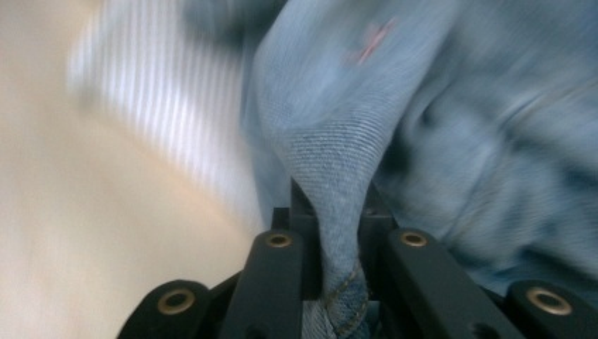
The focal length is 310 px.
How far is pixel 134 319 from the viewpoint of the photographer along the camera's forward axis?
0.05 metres

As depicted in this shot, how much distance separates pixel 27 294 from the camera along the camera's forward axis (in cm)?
12.1

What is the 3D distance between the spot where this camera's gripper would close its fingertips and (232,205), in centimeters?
4.5

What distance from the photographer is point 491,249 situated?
103mm

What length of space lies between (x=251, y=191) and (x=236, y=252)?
26 mm

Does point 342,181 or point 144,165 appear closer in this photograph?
point 342,181

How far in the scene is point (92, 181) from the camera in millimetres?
135

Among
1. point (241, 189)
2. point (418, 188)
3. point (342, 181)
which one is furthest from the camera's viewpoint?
point (241, 189)

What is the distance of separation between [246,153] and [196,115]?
34 millimetres

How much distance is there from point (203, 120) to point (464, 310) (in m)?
0.13

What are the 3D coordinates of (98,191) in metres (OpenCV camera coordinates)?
(-0.088, 0.010, 0.134)

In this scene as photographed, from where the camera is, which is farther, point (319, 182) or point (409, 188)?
point (409, 188)

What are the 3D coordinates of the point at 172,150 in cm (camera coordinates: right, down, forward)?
(-5.7, -0.9, 14.0)

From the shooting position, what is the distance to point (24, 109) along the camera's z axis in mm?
145

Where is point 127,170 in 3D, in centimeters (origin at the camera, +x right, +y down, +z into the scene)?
(-7.6, 0.0, 13.5)

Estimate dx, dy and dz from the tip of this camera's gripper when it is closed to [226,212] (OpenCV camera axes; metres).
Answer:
(-0.040, 0.012, 0.020)

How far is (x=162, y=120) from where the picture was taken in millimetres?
143

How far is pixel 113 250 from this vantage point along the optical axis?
0.421 ft

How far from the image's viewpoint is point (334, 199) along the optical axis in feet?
0.23

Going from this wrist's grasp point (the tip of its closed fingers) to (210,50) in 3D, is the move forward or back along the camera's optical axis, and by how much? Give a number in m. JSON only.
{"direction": "forward", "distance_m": 0.029}

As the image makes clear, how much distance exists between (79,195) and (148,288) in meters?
0.05

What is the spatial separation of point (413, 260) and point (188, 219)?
0.10 m

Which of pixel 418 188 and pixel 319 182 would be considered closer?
pixel 319 182

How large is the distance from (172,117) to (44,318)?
0.312ft

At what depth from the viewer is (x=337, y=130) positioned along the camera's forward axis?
71 mm

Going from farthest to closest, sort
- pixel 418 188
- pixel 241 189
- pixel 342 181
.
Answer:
pixel 241 189 > pixel 418 188 > pixel 342 181

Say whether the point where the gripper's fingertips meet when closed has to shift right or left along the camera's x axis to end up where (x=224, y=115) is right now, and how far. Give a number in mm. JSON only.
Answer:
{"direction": "left", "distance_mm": 42}
